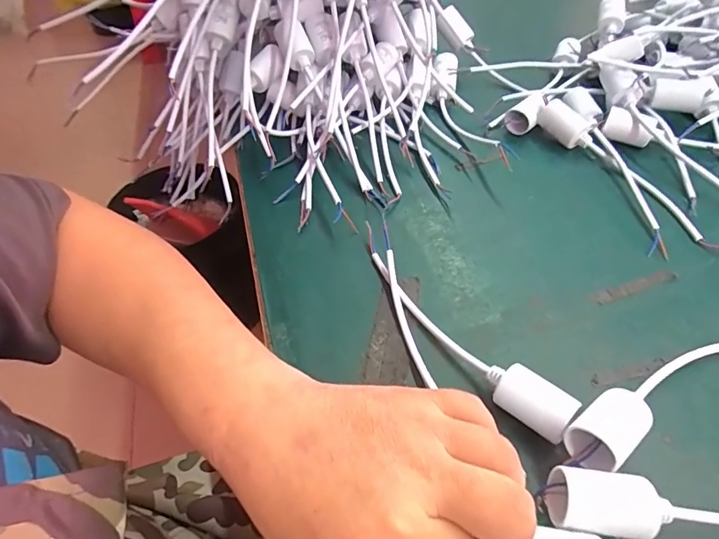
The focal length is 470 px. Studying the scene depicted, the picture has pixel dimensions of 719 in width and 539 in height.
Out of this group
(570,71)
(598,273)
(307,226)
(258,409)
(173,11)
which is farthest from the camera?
(570,71)

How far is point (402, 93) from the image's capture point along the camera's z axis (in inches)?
19.37

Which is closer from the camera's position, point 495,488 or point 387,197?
point 495,488

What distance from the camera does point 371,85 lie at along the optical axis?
49.3cm

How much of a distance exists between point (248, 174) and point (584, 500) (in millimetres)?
385

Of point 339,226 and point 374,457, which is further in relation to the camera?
point 339,226

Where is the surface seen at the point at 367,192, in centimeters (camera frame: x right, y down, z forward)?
(0.7, -6.9, 42.7)

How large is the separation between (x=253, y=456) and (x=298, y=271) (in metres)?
0.199

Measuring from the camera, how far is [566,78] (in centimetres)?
52.9

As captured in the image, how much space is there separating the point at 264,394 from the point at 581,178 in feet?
1.206

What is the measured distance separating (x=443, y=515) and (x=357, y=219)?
26.6 centimetres

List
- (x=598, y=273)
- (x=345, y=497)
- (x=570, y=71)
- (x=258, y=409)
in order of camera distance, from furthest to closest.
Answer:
(x=570, y=71)
(x=598, y=273)
(x=258, y=409)
(x=345, y=497)

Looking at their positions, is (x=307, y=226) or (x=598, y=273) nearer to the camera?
(x=598, y=273)

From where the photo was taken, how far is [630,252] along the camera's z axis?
0.373 meters

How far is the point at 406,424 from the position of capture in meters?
0.203

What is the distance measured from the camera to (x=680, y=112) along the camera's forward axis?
47.2cm

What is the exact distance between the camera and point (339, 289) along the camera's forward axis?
0.366m

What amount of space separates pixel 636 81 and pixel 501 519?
1.429ft

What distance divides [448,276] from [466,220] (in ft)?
0.218

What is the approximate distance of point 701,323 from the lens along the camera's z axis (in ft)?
1.066

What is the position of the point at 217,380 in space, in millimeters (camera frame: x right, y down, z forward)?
(-67, 52, 222)

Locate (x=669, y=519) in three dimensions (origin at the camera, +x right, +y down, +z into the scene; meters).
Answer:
(0.146, 0.119, 0.224)

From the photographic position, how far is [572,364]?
314mm
